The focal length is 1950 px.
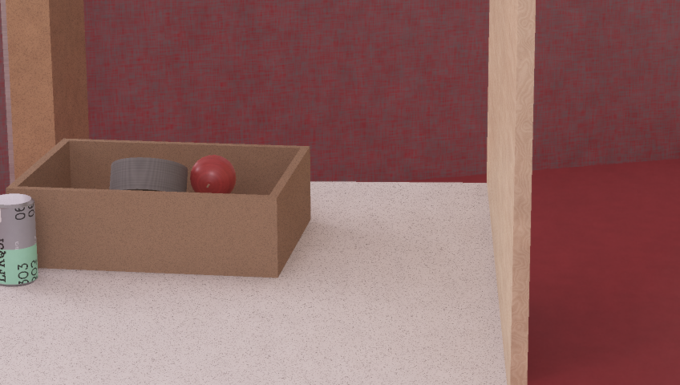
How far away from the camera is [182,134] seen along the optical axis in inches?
233.37

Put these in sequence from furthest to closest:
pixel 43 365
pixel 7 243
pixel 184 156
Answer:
pixel 184 156 > pixel 7 243 > pixel 43 365

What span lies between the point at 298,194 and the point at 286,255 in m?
0.129

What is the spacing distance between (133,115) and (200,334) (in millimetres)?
3337

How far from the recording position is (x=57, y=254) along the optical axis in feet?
9.346

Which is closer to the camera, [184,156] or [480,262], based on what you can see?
[480,262]

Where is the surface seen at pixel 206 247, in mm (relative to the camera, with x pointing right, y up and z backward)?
(-193, -79, -2812)

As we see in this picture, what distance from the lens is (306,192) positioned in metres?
3.045

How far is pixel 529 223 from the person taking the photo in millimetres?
2259

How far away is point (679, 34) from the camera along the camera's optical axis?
630.5cm

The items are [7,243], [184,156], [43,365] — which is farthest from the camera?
[184,156]

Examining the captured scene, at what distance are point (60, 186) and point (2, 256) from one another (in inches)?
12.43

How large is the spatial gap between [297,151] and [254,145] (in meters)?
0.071

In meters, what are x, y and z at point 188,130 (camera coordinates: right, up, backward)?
(-0.460, 0.189, -5.930)

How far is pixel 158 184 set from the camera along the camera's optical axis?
9.331ft

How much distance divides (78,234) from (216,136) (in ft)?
10.277

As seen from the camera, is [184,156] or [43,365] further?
[184,156]

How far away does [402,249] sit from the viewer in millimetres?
2948

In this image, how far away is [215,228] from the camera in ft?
9.195

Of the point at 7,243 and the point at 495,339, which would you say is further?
the point at 7,243

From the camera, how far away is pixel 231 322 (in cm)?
263.4

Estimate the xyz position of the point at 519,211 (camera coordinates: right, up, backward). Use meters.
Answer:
(0.208, -0.022, -2.255)

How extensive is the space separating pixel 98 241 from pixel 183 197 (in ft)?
0.482
